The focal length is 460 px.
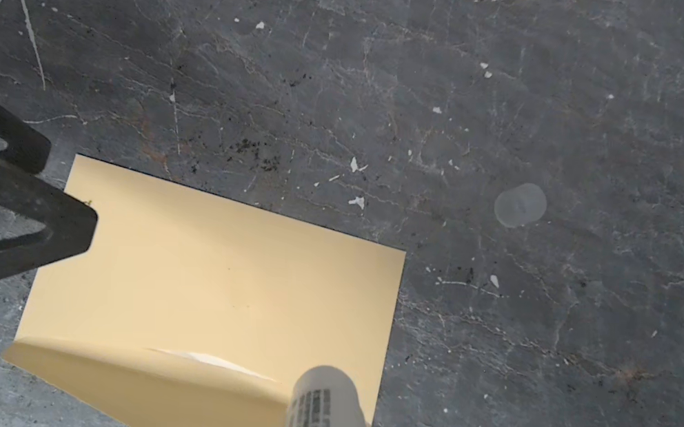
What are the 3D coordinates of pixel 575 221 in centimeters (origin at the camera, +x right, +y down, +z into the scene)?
(17.5, 0.7, 35.6)

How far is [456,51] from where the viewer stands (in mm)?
359

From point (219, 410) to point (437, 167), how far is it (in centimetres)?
21.0

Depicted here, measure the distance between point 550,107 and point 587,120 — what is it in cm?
3.3

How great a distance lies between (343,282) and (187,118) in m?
0.144

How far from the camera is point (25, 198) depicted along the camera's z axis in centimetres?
13.4

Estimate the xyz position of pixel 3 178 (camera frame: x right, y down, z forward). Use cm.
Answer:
(-9.6, -0.9, 12.9)

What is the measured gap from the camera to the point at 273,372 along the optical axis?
28.5 centimetres

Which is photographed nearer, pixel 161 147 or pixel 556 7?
pixel 161 147

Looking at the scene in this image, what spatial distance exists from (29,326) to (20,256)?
15.0cm

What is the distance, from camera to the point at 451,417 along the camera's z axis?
0.306m

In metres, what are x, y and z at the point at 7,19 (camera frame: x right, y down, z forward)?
(-0.210, -0.113, 0.290)

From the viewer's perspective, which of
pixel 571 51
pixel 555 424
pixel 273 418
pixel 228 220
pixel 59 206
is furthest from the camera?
pixel 571 51

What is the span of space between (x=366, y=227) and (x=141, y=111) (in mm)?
163

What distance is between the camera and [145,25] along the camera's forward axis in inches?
12.15

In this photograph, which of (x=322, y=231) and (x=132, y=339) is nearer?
(x=132, y=339)

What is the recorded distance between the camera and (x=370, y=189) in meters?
0.323

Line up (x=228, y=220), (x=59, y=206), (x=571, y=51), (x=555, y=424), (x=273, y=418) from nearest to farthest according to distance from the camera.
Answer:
(x=59, y=206), (x=273, y=418), (x=228, y=220), (x=555, y=424), (x=571, y=51)

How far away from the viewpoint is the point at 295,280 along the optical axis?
299mm

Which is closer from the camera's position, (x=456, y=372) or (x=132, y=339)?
(x=132, y=339)

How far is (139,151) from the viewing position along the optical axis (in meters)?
0.292

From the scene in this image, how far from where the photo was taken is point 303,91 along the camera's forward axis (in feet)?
1.066

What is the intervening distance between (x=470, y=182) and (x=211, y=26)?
20.8cm
